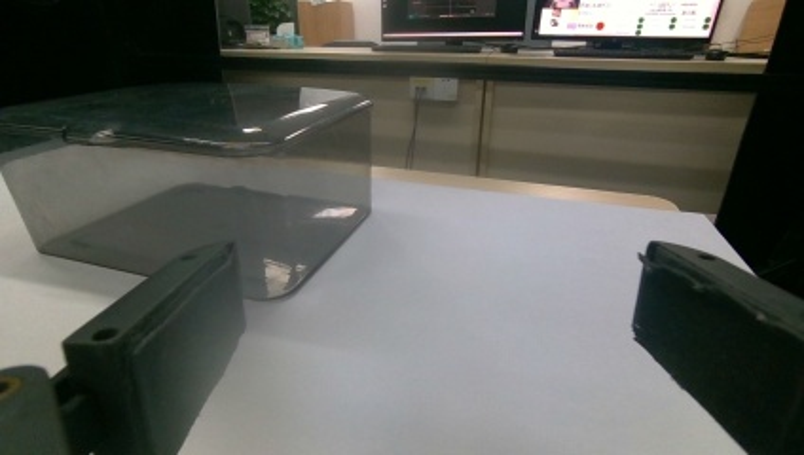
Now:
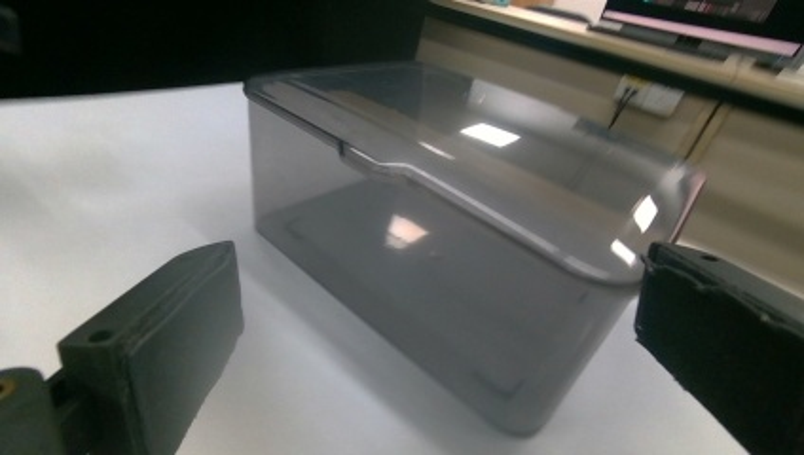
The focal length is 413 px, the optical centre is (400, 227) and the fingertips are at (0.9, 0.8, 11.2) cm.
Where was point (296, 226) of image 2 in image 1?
[83, 239]
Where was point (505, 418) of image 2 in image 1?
[257, 291]
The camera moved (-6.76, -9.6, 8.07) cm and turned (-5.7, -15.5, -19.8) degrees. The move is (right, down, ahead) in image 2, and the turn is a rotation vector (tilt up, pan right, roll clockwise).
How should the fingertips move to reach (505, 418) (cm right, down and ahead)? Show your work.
Same point in image 1: (257, 291)
Lens distortion: small
With the camera's turn undone = (257, 291) rotated by (5.7, 15.5, 19.8) degrees = (367, 217)
Parallax in y = 217 - 418 = -201 px
Pixels from centre = 217 - 227 = -10 px
Depth = (focal length · move down - pixels from centre · move ahead) / parallax = (413 · (-9.6) - (-10) · 8.07) / (-201) = (-3964.8 - (-80.7)) / (-201) = -3884.1 / (-201) = 19.3 cm
Right of the camera = (x - centre x) · depth / focal length = (505 - 400) · 19.3 / 413 = 4.9 cm
Down from the camera = (y - centre y) · depth / focal length = (418 - 227) · 19.3 / 413 = 8.9 cm
From the fingertips = (right, down, depth) - fingertips = (4.9, 8.9, 19.3) - (0.9, 0.8, 11.2) = (4.0, 8.1, 8.1) cm
Between the fingers? no
